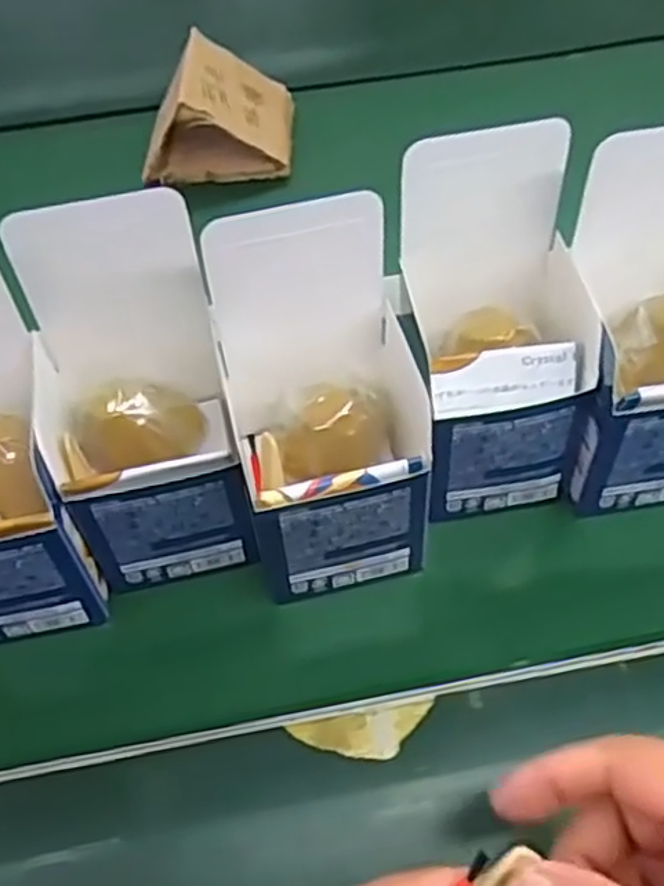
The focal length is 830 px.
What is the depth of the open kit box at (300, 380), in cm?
39.6
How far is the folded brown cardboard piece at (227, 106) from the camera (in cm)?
64.5
